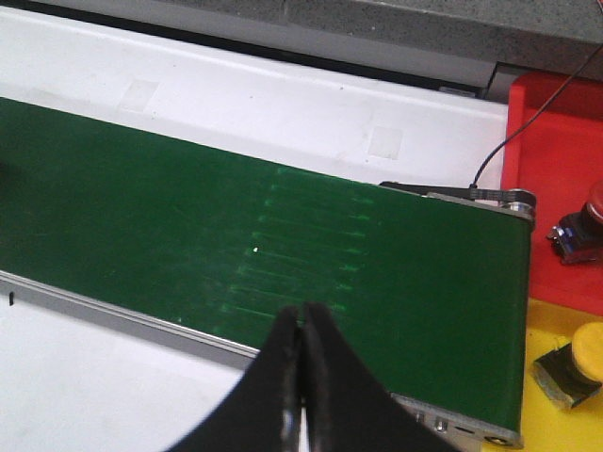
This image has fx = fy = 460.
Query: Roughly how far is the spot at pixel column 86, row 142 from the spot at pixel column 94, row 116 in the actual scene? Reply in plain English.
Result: About 13.2 centimeters apart.
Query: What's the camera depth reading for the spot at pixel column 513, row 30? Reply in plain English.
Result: Around 41.5 centimeters.
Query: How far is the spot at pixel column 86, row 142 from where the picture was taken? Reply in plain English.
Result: Roughly 38.8 centimeters from the viewpoint.
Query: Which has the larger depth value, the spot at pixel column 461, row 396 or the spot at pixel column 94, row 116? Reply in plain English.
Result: The more distant is the spot at pixel column 94, row 116.
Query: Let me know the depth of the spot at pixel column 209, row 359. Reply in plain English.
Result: Depth: 36.0 centimeters.
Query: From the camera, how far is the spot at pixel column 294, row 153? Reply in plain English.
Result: Depth: 46.5 centimeters.
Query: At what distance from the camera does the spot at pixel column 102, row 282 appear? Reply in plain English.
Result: Approximately 32.1 centimeters.
